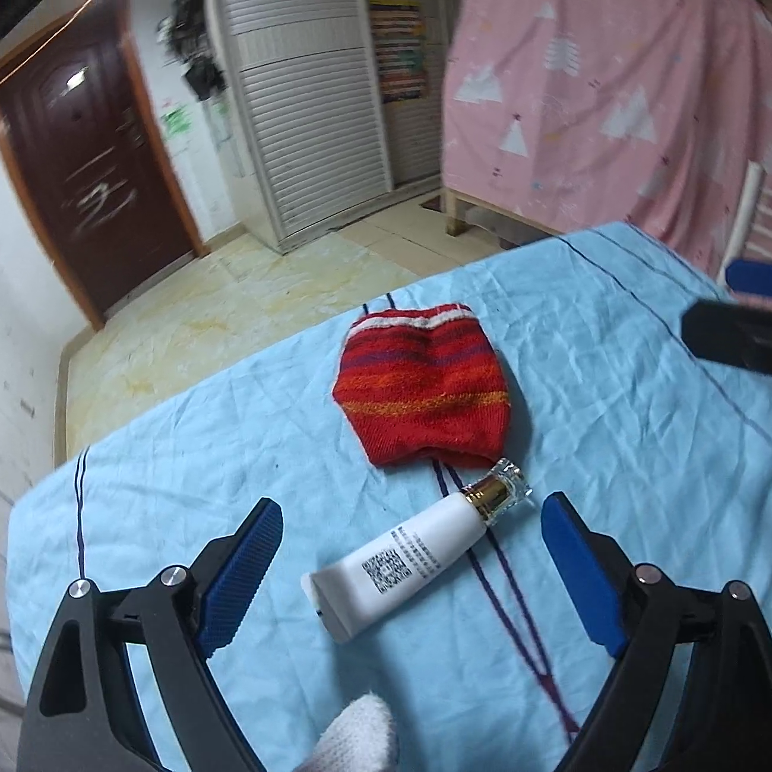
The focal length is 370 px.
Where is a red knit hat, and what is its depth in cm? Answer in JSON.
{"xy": [421, 384], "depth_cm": 14.8}
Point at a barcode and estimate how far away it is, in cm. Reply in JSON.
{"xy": [385, 569], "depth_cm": 11.5}
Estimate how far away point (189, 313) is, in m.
1.543
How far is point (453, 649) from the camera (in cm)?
10.4
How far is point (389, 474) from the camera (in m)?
0.146
